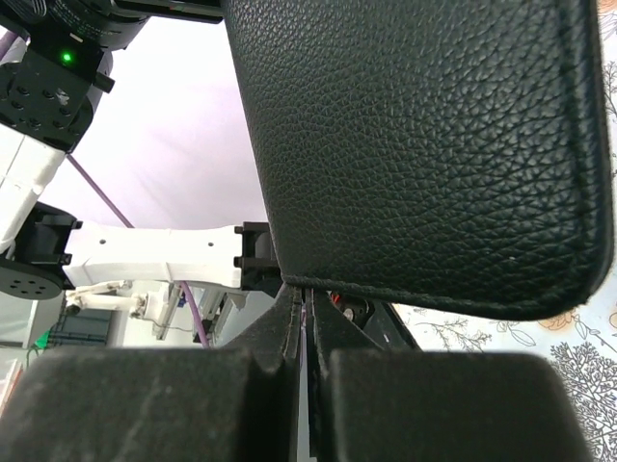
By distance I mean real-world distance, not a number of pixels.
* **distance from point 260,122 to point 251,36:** 0.023 m
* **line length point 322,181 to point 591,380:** 0.256 m
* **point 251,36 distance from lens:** 0.105 m
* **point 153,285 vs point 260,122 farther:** point 153,285
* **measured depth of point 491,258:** 0.069 m
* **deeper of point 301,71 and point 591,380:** point 591,380
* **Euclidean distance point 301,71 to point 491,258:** 0.062 m
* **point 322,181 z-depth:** 0.098 m
